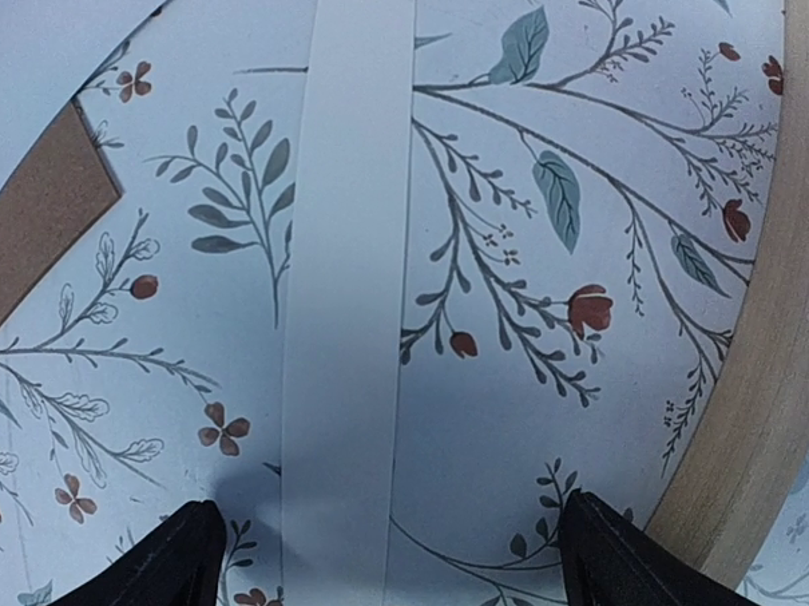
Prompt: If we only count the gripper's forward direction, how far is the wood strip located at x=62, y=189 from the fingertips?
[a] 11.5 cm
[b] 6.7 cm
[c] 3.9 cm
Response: [c] 3.9 cm

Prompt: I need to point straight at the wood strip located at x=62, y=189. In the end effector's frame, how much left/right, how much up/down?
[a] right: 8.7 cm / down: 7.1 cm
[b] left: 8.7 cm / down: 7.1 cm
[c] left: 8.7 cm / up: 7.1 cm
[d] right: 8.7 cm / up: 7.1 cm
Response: [c] left: 8.7 cm / up: 7.1 cm

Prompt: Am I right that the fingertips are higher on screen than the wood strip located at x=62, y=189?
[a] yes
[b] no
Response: [b] no

